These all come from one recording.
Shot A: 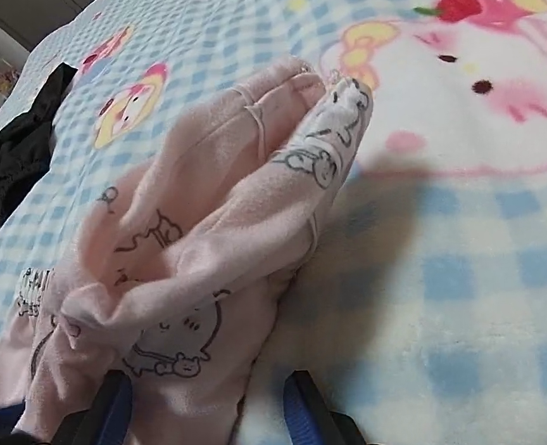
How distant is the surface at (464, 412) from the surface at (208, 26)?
398 mm

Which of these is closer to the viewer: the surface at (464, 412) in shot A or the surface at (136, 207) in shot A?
the surface at (464, 412) in shot A

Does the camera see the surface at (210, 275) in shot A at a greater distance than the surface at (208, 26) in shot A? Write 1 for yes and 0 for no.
0

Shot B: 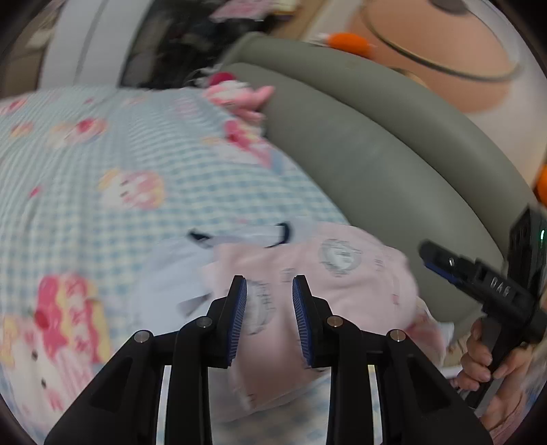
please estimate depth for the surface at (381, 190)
476 mm

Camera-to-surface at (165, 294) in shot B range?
210 mm

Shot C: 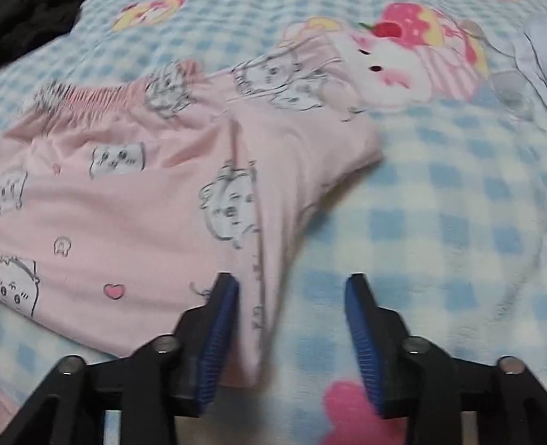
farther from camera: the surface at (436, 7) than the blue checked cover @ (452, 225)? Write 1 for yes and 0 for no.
1

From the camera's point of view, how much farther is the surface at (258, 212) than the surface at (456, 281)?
28 mm

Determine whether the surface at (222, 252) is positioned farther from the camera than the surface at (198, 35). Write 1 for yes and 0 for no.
0

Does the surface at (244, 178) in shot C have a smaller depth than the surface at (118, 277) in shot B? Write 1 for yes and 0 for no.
1

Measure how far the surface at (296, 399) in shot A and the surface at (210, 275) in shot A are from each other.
42 mm

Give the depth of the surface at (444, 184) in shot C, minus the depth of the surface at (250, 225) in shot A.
38 mm

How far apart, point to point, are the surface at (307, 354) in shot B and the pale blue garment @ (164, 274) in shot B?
209 mm

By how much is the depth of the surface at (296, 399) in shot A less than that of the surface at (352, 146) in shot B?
426 mm

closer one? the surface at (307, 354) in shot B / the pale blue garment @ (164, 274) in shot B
the surface at (307, 354) in shot B

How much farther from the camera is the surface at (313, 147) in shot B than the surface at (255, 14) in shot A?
261 mm

